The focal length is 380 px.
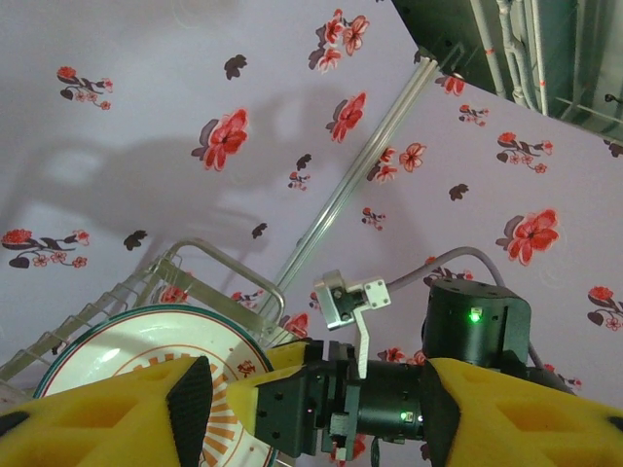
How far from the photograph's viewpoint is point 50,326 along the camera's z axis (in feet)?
2.052

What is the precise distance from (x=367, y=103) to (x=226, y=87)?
35.7 centimetres

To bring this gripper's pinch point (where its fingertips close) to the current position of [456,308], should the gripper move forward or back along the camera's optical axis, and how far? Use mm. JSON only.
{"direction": "forward", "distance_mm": 179}

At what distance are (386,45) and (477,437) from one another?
0.842m

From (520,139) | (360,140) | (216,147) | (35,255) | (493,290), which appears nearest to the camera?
(493,290)

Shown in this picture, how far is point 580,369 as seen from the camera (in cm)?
65.2

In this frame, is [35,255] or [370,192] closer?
[35,255]

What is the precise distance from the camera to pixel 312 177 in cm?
86.2

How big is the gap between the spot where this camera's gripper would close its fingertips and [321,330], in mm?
851

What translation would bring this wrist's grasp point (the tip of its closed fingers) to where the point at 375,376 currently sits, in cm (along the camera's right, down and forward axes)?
(4.8, 8.0, 19.8)

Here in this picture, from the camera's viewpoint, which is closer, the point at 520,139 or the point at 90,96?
the point at 90,96

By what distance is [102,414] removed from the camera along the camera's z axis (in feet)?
0.233

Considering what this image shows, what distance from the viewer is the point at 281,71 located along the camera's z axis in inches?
25.68

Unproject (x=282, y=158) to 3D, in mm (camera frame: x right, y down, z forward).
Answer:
(-58, -151, 768)

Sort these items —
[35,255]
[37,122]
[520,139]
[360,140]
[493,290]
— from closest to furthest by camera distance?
[493,290] < [37,122] < [35,255] < [520,139] < [360,140]

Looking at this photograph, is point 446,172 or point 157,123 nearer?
point 157,123

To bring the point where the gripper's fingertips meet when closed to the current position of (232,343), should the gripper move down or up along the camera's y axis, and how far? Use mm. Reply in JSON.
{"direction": "down", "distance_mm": 59}

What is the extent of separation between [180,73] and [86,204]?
236mm

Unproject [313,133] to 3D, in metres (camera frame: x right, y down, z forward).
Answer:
(0.005, -0.205, 0.787)

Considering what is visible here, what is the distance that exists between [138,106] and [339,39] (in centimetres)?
37.8

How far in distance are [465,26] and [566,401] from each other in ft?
12.709

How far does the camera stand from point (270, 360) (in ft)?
1.079

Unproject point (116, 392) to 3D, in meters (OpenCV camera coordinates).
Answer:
(-0.037, 0.030, 0.071)

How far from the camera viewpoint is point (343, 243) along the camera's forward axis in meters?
0.933

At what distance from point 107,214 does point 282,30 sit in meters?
0.401

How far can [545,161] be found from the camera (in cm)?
74.0

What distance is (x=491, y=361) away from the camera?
0.912ft
